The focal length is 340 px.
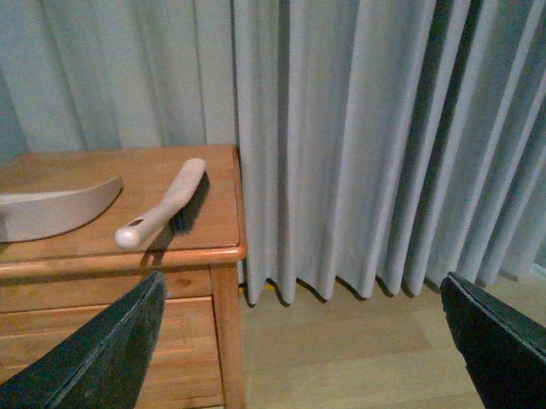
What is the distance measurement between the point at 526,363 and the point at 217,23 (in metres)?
0.735

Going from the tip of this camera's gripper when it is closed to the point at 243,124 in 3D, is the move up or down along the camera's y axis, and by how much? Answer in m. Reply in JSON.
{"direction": "up", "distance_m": 0.209}

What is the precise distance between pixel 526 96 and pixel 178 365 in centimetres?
94.8

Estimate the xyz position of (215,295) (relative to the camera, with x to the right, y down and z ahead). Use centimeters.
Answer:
(-8.6, 13.1, 51.1)

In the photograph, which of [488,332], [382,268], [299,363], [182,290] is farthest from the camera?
[382,268]

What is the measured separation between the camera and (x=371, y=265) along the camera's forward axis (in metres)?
1.005

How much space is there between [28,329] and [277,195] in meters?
0.584

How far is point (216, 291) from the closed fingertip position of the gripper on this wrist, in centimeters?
43.0

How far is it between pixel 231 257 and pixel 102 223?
0.206m

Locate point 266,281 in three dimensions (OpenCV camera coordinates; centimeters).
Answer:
(-2.1, 24.8, 115.2)

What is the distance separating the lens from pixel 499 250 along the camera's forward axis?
1071 mm

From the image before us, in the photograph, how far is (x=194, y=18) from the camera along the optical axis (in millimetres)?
679

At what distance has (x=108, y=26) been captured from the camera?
65.1 centimetres

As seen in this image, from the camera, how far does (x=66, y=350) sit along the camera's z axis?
68mm

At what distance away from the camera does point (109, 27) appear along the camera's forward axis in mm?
652

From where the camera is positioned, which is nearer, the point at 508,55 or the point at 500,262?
the point at 508,55

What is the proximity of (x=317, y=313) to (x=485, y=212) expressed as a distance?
1.872 ft

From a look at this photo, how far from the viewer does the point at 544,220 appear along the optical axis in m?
1.032

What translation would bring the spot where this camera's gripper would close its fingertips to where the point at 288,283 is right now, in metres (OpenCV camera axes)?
(0.039, 0.200, 0.912)

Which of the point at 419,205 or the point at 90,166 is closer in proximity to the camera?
the point at 90,166

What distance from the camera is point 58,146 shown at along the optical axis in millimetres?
764

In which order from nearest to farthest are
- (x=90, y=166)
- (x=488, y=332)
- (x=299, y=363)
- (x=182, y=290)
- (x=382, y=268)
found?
(x=488, y=332)
(x=182, y=290)
(x=90, y=166)
(x=299, y=363)
(x=382, y=268)

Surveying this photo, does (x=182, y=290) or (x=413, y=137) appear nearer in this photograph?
(x=182, y=290)

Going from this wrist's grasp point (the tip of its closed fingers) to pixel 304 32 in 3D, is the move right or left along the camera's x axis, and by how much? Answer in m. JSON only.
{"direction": "right", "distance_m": 0.056}

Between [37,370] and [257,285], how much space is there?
3.192ft

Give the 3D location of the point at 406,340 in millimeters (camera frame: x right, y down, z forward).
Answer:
(377, 373, 953)

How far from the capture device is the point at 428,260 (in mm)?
1115
